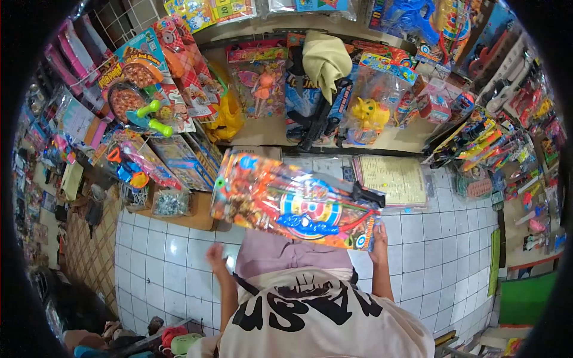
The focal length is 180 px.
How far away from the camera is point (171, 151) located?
1.791 feet

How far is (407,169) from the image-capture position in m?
1.124

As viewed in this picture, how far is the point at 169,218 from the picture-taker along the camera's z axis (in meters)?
0.870

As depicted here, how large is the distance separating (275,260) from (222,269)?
156mm

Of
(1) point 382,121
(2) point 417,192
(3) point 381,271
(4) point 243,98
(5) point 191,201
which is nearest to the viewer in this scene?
(3) point 381,271

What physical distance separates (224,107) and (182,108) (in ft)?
1.502

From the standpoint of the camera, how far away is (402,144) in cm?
98.7

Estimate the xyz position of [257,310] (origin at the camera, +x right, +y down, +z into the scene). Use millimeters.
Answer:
(-50, 188, 224)

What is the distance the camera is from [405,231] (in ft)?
3.332

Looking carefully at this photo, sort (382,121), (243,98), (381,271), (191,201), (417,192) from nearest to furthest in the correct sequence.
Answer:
1. (381,271)
2. (382,121)
3. (243,98)
4. (191,201)
5. (417,192)

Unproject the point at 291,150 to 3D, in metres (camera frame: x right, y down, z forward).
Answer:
(-0.001, -0.221, 1.181)

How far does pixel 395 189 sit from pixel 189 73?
3.994 feet

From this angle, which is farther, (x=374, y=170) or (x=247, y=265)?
(x=374, y=170)

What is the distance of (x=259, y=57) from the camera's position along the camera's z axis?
1.533 ft

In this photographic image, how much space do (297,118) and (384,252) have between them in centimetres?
61.9

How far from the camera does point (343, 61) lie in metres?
0.371

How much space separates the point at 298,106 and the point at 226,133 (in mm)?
401

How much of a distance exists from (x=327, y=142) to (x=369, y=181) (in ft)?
1.281

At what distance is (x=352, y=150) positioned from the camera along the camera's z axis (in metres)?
1.118

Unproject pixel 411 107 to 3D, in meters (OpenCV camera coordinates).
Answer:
(0.553, -0.359, 0.659)

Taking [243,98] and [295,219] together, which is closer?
[295,219]

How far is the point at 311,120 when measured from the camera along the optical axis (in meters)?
0.740

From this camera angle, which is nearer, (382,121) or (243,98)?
(382,121)
